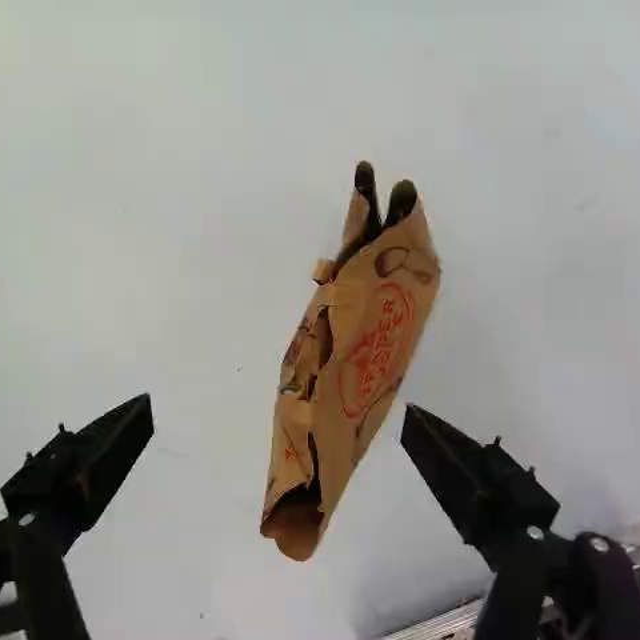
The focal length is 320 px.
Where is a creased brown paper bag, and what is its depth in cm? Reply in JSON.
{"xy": [360, 330], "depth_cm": 33.9}
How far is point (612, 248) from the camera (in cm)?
48.0
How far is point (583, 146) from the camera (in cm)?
48.4
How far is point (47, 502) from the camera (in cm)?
11.0
